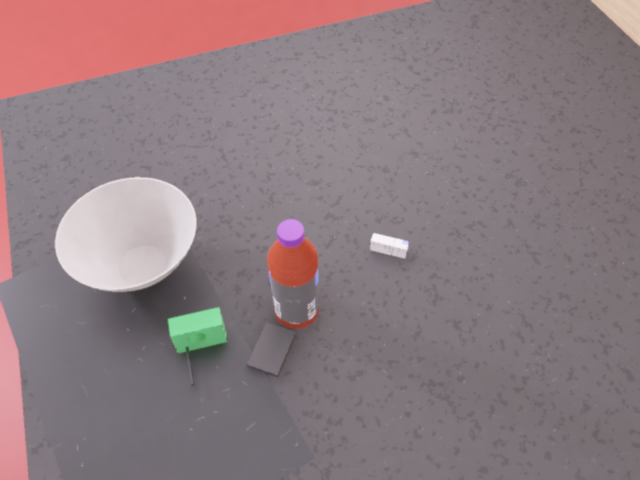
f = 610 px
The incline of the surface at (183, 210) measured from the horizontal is 62 deg.
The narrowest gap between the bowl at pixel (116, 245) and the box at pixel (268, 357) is 0.139 m.
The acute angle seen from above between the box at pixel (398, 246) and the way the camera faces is 72 deg.
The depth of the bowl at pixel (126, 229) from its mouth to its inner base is 0.085 m.
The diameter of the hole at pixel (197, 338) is 0.025 m.
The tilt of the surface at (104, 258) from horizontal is 51 deg.
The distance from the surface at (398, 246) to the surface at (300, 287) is 0.198 m.
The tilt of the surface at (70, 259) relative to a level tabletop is 62 deg.
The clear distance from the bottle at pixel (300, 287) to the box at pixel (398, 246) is 0.114 m.
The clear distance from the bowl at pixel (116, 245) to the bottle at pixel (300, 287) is 0.115 m.
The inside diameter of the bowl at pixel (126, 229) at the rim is 0.182 m.
